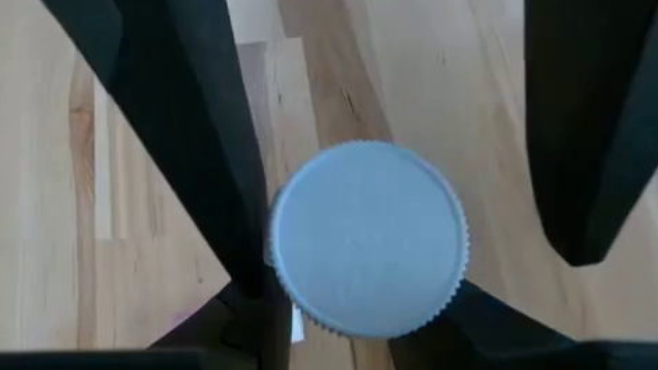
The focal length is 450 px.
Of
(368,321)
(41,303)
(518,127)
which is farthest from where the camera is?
(518,127)

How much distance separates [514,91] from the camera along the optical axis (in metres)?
0.282

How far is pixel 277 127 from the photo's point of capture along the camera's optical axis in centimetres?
26.7

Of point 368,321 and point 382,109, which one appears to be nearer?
point 368,321

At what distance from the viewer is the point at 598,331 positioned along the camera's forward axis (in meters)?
0.247

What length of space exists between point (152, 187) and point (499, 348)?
0.230 metres

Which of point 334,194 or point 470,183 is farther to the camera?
point 470,183

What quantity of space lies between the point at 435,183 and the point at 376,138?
0.208m

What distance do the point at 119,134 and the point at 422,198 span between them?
0.244 metres

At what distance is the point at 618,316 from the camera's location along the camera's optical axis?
9.83 inches

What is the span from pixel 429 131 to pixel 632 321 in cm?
14.5

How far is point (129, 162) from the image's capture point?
256 mm

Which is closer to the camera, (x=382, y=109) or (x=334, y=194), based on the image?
(x=334, y=194)

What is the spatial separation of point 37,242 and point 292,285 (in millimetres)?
243

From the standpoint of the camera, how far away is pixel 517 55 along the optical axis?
289mm

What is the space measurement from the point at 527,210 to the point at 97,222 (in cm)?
24.2

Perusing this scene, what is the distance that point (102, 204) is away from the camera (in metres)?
0.249

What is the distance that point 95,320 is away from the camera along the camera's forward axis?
0.763 ft

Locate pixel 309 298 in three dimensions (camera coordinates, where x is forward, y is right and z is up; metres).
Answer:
(0.058, -0.003, -0.014)

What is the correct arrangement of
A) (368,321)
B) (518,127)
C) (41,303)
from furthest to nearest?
(518,127), (41,303), (368,321)

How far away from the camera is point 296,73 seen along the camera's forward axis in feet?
0.908

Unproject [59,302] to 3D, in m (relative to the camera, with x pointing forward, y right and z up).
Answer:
(0.234, -0.146, -0.064)

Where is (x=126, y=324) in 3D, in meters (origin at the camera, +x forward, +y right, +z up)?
(0.233, -0.108, -0.074)
